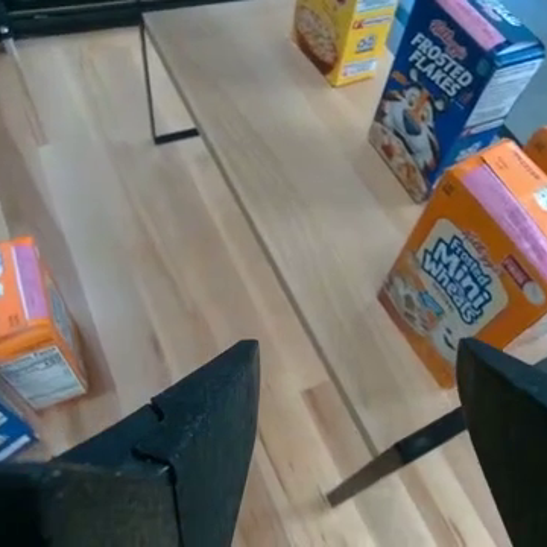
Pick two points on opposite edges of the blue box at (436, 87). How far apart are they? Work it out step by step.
Physical size ~ 7.9 cm
Endpoints: (395, 61), (499, 128)
Apparent size = sqrt((499 - 395)**2 + (128 - 61)**2) = 124 px
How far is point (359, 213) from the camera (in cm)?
34.4
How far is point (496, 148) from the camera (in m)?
0.212
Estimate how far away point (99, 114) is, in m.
0.540
